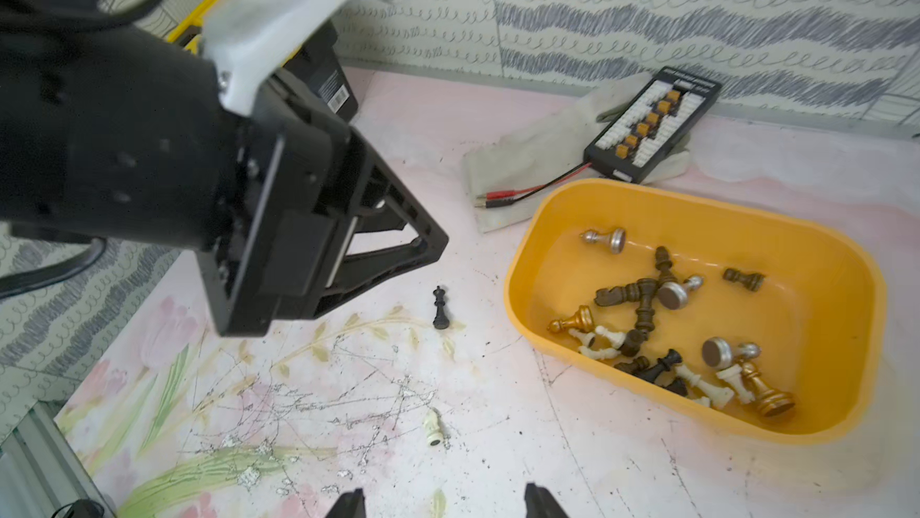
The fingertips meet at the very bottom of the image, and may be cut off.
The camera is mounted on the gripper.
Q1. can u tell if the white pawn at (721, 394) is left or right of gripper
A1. right

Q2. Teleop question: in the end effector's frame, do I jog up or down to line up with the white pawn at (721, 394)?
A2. down

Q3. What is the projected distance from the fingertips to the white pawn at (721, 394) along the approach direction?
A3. 15.9 cm

